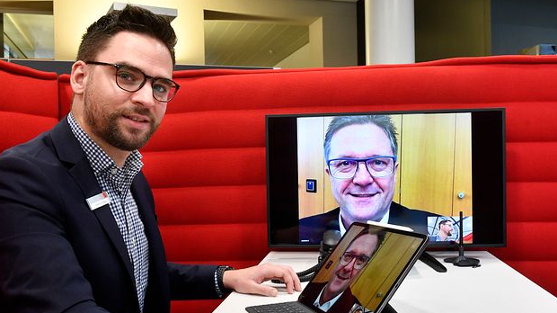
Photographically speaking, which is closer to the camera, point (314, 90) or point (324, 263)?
point (324, 263)

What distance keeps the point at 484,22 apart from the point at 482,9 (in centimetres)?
17

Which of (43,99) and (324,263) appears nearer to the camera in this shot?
(324,263)

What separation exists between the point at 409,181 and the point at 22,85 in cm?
131

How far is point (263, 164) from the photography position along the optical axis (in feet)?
6.17

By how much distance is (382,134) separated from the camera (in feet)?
5.44

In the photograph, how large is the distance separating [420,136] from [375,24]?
3818 millimetres

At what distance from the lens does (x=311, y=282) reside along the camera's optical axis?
126 cm

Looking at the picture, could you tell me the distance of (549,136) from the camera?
1.77m

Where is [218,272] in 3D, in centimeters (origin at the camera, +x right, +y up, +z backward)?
(-16, -31, -142)

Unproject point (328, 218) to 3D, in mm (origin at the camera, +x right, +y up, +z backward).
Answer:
(161, -199, -1703)

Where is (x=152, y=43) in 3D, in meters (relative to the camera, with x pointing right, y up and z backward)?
(-0.30, 0.27, -1.28)

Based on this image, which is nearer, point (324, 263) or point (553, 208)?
point (324, 263)

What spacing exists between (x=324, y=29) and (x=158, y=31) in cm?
753

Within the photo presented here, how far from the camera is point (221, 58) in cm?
1209

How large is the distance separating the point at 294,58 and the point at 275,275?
11021 mm

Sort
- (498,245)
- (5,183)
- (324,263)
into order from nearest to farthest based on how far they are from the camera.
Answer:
(5,183)
(324,263)
(498,245)

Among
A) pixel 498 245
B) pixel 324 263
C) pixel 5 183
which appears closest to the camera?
pixel 5 183

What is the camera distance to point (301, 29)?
9889mm

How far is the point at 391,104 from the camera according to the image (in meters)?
1.82

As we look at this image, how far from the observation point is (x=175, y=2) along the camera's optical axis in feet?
25.7

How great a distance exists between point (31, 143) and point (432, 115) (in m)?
1.14

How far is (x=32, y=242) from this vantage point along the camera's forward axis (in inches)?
37.4
